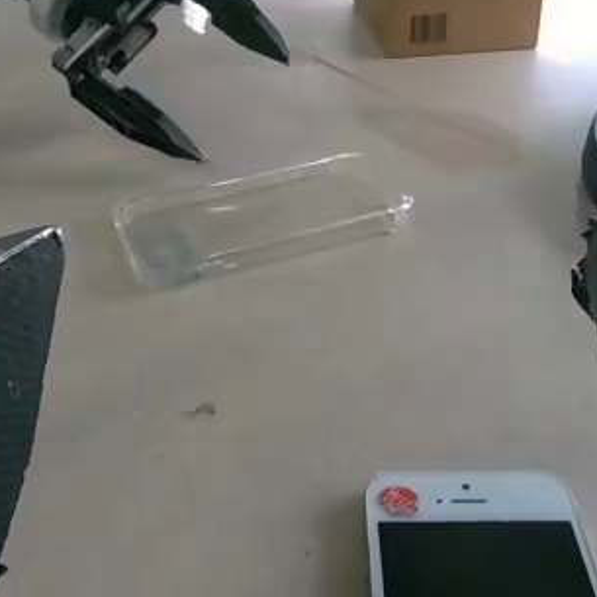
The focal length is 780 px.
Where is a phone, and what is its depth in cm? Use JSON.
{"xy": [492, 584], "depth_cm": 19.6}
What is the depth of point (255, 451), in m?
0.241
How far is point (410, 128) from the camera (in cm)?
42.6
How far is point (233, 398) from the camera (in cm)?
26.2
